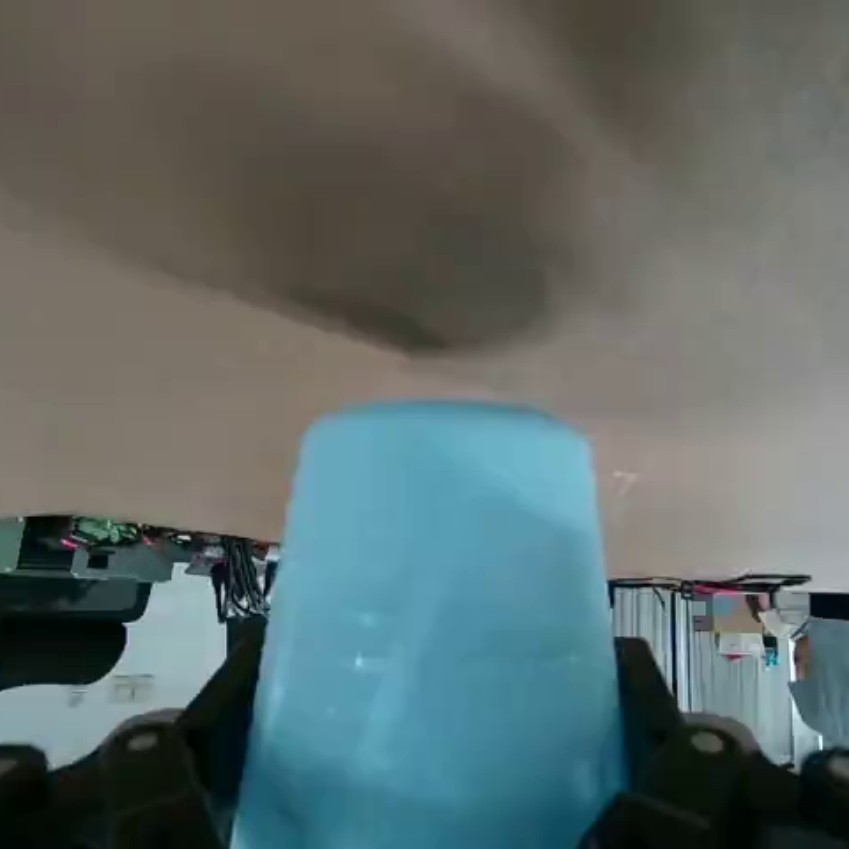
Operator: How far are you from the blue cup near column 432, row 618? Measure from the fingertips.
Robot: ~5.8 cm
